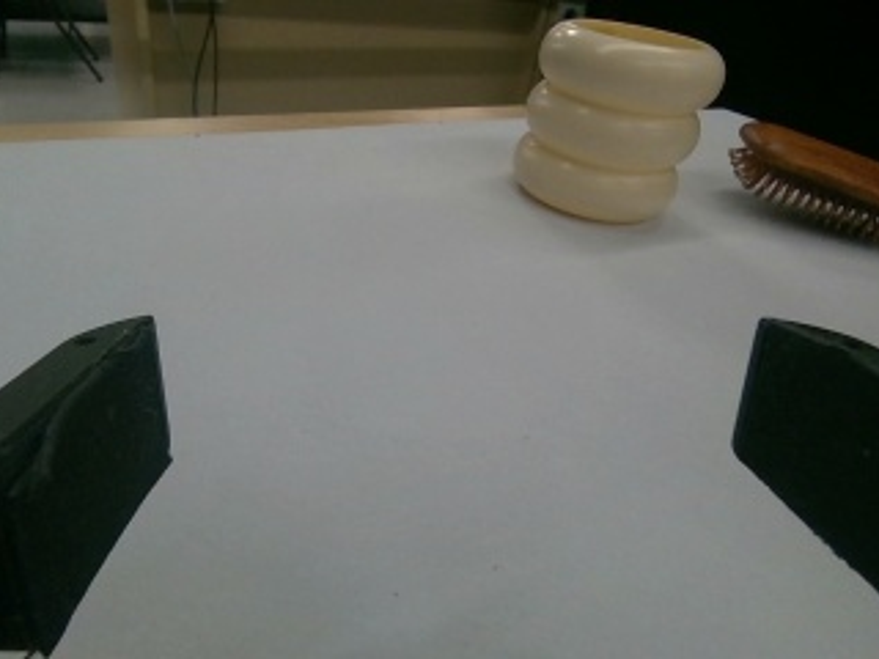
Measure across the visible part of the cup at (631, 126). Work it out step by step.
Real span ≈ 9.8 cm
Endpoints: (527, 101), (695, 142)
Span in pixels = sqrt((695 - 527)^2 + (142 - 101)^2) = 173 px
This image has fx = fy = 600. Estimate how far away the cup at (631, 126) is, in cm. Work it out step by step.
Depth = focal length * real span / span in pixels = 600 * 9.8 / 173 = 34.0 cm
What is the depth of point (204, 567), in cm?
15.2
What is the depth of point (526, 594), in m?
0.158
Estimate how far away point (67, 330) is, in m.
0.222
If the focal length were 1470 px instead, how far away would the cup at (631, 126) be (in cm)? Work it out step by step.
Depth = focal length * real span / span in pixels = 1470 * 9.8 / 173 = 83.3 cm
